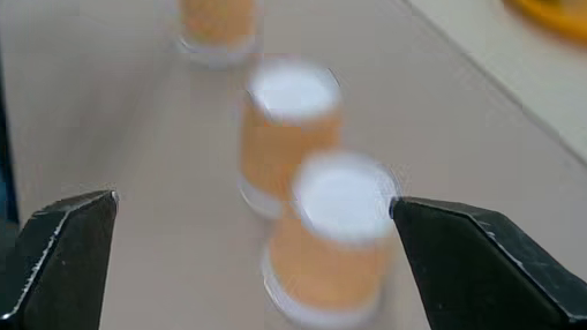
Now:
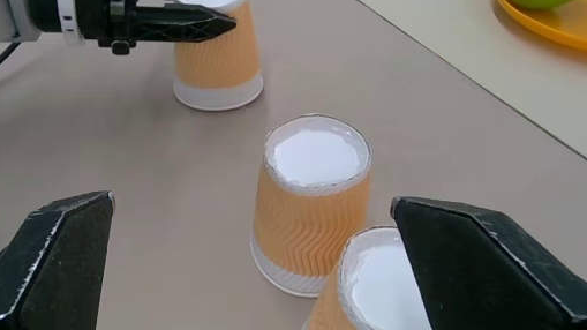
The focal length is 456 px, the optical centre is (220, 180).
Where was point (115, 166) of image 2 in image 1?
[119, 98]
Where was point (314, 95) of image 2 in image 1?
[310, 52]
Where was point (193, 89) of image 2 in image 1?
[197, 35]
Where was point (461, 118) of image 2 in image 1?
[442, 88]
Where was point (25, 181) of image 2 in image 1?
[38, 103]
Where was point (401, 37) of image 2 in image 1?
[405, 7]
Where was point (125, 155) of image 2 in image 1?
[129, 88]
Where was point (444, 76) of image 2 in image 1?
[436, 48]
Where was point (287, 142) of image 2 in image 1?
[263, 85]
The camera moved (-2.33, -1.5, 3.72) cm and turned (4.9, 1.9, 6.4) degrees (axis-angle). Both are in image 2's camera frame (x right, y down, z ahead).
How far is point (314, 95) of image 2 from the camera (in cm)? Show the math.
In image 1: (310, 52)
Lens distortion: small
Corrected for the turn = (310, 52) rotated by (-4.9, -1.9, -6.4) degrees = (280, 86)
Disparity in x = 280 - 314 = -34 px
Pixels from centre = 280 - 220 = 60 px
Depth = (focal length * move right - pixels from centre * move ahead) / disparity = (456 * (-2.33) - 60 * 3.72) / (-34) = (-1062.48 - 223.2) / (-34) = -1285.68 / (-34) = 37.8 cm
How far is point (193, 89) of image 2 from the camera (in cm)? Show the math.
In image 1: (197, 35)
Lens distortion: small
Corrected for the turn = (197, 35) rotated by (-4.9, -1.9, -6.4) degrees = (169, 81)
Disparity in x = 169 - 193 = -24 px
Pixels from centre = 169 - 220 = -51 px
Depth = (focal length * move right - pixels from centre * move ahead) / disparity = (456 * (-2.33) - (-51) * 3.72) / (-24) = (-1062.48 - (-189.72)) / (-24) = -872.76 / (-24) = 36.4 cm
